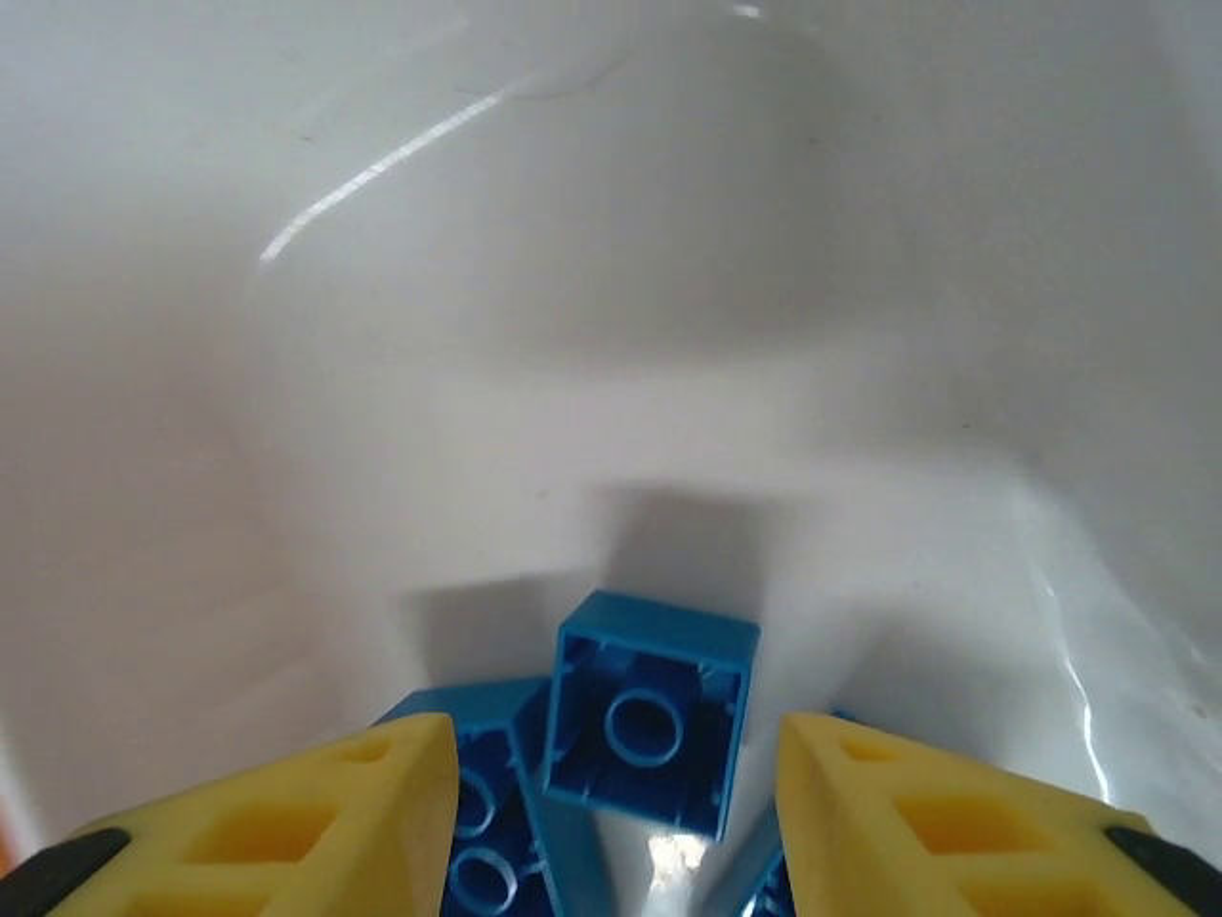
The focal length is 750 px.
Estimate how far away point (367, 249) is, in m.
0.145
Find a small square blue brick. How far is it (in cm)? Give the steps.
Position in the image: (652, 717)
Endpoints: (627, 813), (665, 604)
Size in pixels = √((665 − 627)² + (813 − 604)²) = 212 px
Actual size ≈ 3.6 cm
Distance from the camera = focal length × actual size / size in pixels = 750 × 3.6 / 212 = 12.7 cm
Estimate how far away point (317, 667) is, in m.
0.158
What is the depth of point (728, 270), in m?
0.129
